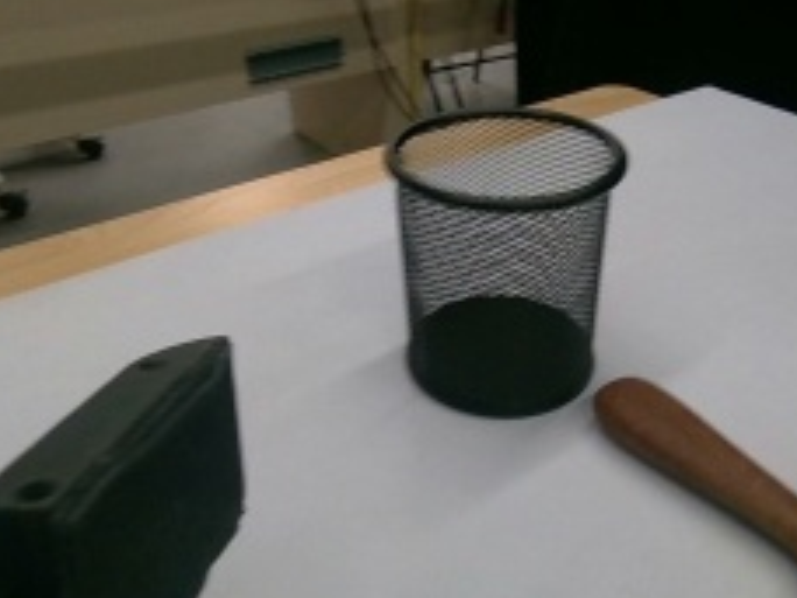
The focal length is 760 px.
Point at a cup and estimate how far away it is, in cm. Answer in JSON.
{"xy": [505, 173], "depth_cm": 31.4}
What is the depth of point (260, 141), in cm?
212.2
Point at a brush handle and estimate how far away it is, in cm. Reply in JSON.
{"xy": [648, 421], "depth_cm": 27.8}
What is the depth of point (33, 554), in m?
0.06
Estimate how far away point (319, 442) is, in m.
0.29
